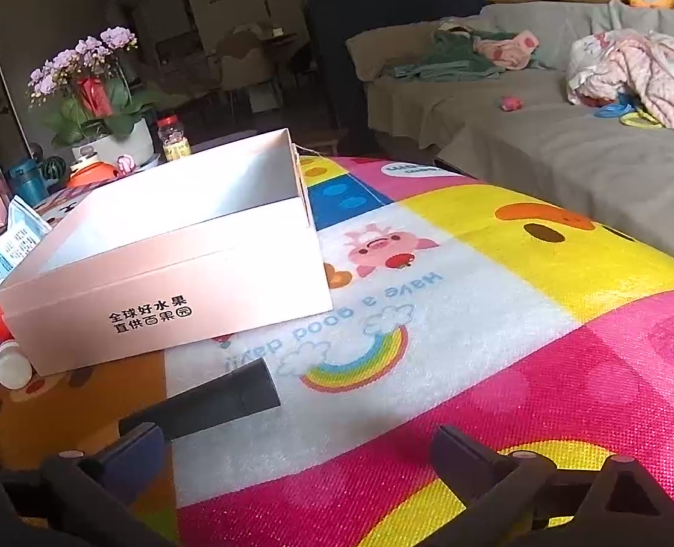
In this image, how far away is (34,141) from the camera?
252.7 cm

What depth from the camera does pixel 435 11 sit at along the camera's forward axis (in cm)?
192.8

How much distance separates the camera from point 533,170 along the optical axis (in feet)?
2.35

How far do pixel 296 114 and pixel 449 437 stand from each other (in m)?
3.81

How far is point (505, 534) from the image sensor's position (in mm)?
60

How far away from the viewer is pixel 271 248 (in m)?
0.22

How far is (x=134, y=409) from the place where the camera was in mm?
207

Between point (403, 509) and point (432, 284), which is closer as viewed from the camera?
point (403, 509)

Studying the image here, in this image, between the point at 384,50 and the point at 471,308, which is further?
the point at 384,50

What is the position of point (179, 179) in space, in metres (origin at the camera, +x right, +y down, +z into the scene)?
(-0.141, -0.088, 0.387)

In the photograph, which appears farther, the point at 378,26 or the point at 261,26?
the point at 261,26

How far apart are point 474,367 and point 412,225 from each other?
0.15 m

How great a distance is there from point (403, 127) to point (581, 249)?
1.34 meters

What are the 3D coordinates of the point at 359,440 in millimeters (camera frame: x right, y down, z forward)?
(10, 65, 166)

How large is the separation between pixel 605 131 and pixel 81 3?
5.11 meters

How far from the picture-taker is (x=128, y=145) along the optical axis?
117.9cm

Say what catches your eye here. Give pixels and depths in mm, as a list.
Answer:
- grey sofa [562, 144]: 697 mm
- potted orchid [92, 96]: 1137 mm
- cylinder [224, 400]: 185 mm

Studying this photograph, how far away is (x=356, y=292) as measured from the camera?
25.3 centimetres
